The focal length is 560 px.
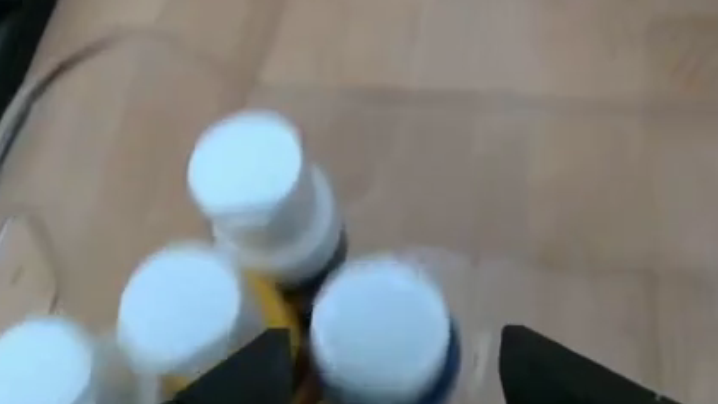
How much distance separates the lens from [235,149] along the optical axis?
4.80 inches

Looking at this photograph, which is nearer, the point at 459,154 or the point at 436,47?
the point at 459,154

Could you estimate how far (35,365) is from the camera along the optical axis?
10.3 centimetres

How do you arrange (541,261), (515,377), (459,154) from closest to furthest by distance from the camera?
(515,377) → (541,261) → (459,154)

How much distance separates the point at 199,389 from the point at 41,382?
47 millimetres

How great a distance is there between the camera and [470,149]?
232 mm

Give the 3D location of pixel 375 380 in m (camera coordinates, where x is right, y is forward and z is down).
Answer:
(0.003, 0.095, 0.031)

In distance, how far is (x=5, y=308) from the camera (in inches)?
8.85

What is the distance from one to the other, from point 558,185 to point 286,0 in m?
0.158

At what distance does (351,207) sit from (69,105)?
0.152 meters

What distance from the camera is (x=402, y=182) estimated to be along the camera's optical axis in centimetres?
22.9

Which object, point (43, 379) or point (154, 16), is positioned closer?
point (43, 379)

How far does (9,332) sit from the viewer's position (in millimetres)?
108

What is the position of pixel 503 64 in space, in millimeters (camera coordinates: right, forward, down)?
(63, 248, -59)

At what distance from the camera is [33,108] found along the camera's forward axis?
271 mm

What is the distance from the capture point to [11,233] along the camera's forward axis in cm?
24.1

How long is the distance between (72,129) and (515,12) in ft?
0.698

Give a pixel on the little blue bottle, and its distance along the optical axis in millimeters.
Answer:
(382, 338), 98 millimeters
